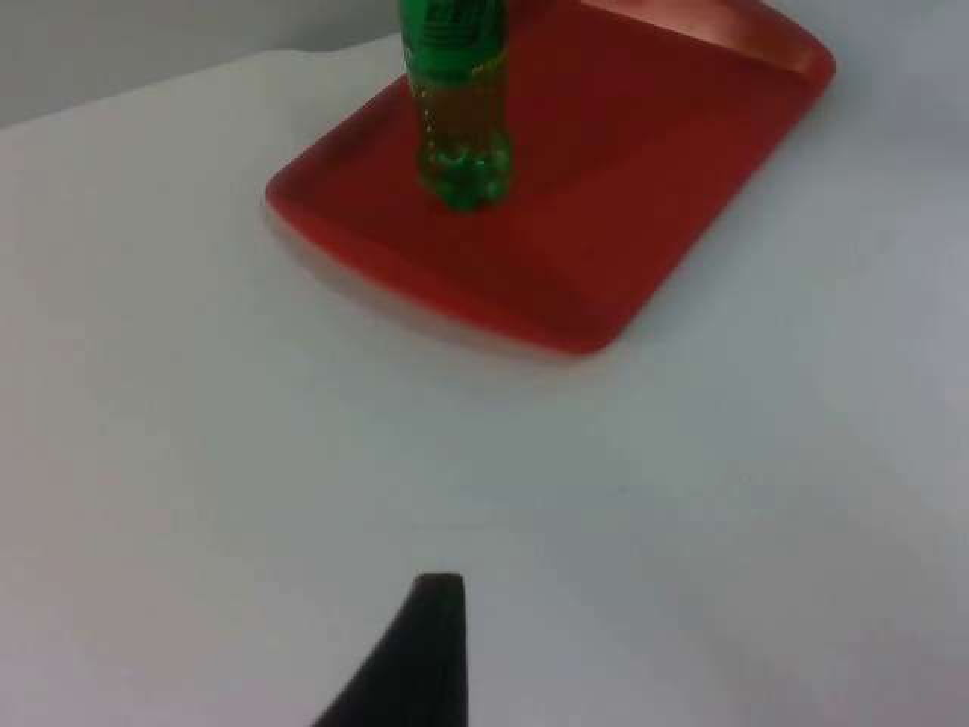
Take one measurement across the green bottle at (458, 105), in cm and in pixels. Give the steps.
Real span ~ 5.4 cm
Endpoints: (417, 106), (506, 104)
Span in pixels = sqrt((506 - 417)**2 + (106 - 104)**2) = 89 px
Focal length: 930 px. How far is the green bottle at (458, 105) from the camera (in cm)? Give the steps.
Depth = focal length * real span / span in pixels = 930 * 5.4 / 89 = 56.4 cm
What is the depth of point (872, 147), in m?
0.632
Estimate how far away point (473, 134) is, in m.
0.557
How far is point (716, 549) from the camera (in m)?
0.440
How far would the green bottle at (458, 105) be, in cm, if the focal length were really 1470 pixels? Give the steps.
Depth = focal length * real span / span in pixels = 1470 * 5.4 / 89 = 89.2 cm
